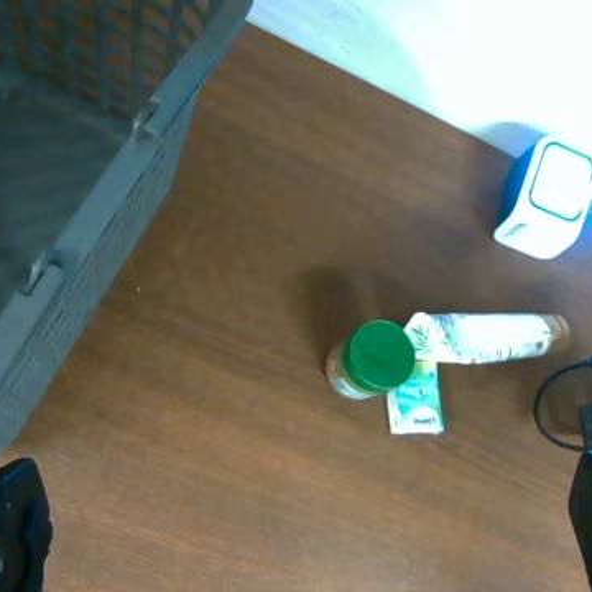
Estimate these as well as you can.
A person stands across from the camera looking straight at it. To that person, is the jar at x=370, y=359 on the right or left side of the white barcode scanner?

right

Sliding the white barcode scanner toward the jar? Push it left or right, as the camera sees it?

left

Suppose you tipped the photo onto its side so its top edge faced right. Which of the white barcode scanner or the jar would sit nearer the left edge?

the jar

